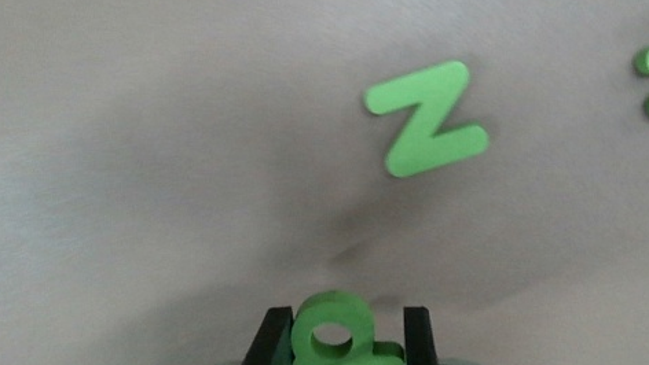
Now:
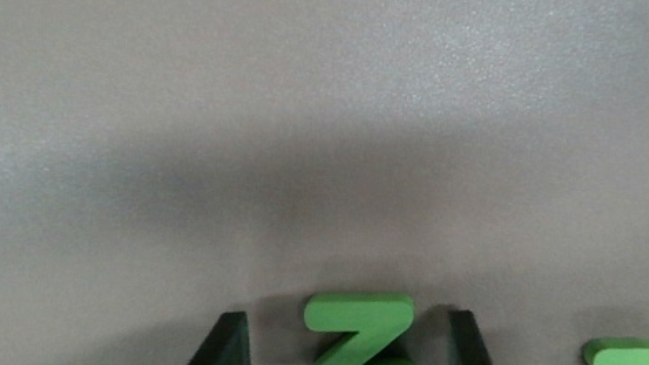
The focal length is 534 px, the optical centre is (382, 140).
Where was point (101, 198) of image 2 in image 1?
[144, 57]
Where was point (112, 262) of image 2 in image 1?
[175, 115]
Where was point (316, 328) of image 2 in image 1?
[383, 110]
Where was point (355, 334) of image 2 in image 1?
[419, 105]
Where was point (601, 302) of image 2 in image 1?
[640, 10]
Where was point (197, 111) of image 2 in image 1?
out of view
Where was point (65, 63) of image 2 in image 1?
out of view
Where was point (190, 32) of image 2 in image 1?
out of view
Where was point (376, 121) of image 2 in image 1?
out of view
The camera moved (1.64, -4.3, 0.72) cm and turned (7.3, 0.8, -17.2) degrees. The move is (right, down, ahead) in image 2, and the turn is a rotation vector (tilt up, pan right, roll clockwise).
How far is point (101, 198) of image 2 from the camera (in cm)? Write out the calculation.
Same point in image 1: (144, 57)
Lens distortion: small
With the camera's turn undone = (144, 57) rotated by (-7.3, -0.8, 17.2) degrees = (165, 58)
Parallax in y = 58 − 198 = -140 px
Pixels from centre = 58 − 140 = -82 px
Depth = (focal length × move down − pixels from centre × move ahead) ÷ parallax = (534 × (-4.3) − (-82) × 0.72) ÷ (-140) = (-2296.2 − (-59.04)) ÷ (-140) = -2237.16 ÷ (-140) = 16.0 cm
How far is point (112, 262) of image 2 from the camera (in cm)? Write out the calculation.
Same point in image 1: (175, 115)
Lens distortion: small
With the camera's turn undone = (175, 115) rotated by (-7.3, -0.8, 17.2) degrees = (174, 121)
Parallax in y = 121 − 262 = -141 px
Pixels from centre = 121 − 140 = -19 px
Depth = (focal length × move down − pixels from centre × move ahead) ÷ parallax = (534 × (-4.3) − (-19) × 0.72) ÷ (-141) = (-2296.2 − (-13.68)) ÷ (-141) = -2282.52 ÷ (-141) = 16.2 cm
